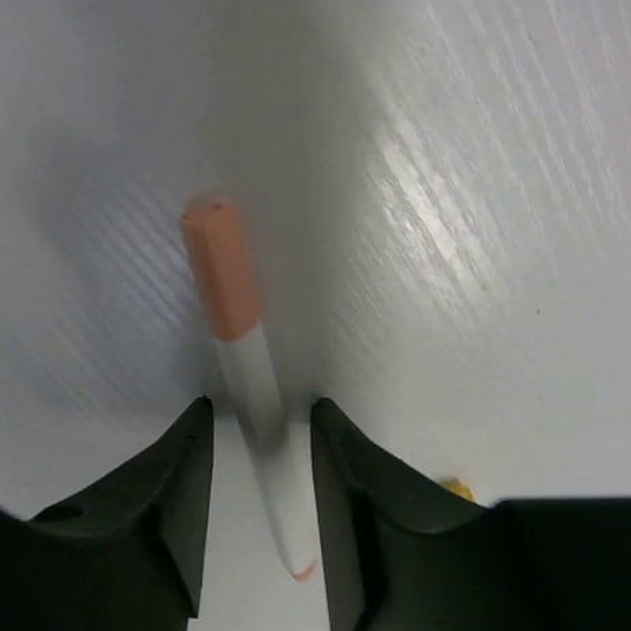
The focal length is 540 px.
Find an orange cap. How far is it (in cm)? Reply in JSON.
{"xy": [209, 223], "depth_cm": 11.9}
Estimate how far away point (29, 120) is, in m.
0.112
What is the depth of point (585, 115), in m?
0.109
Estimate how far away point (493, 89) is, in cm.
10.7
